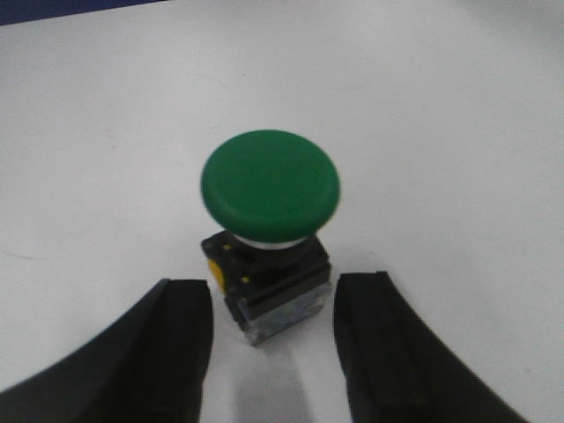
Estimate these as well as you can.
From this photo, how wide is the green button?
0.035 m
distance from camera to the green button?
0.112 m
